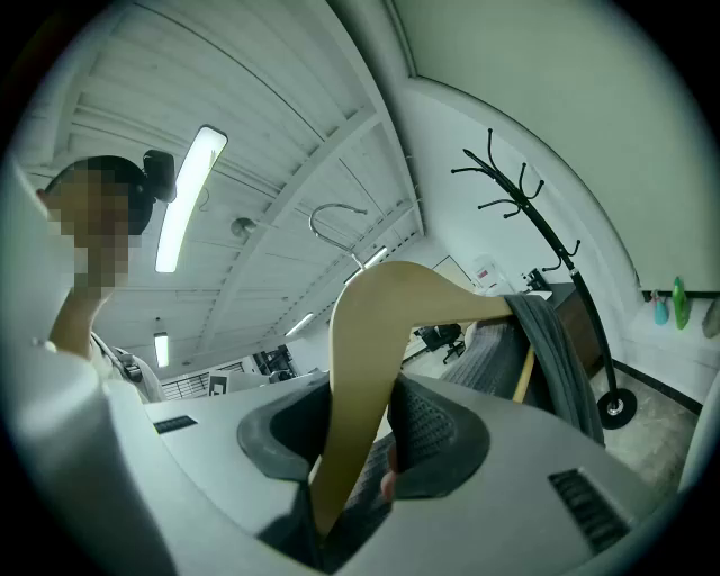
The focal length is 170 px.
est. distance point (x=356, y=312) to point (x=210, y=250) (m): 2.1
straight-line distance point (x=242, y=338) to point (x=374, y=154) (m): 4.4
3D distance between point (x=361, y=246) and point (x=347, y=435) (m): 3.3
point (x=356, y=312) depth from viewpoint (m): 0.1
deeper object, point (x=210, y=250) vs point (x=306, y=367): point (x=306, y=367)
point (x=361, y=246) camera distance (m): 3.2
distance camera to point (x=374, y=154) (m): 1.6
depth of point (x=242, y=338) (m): 3.4
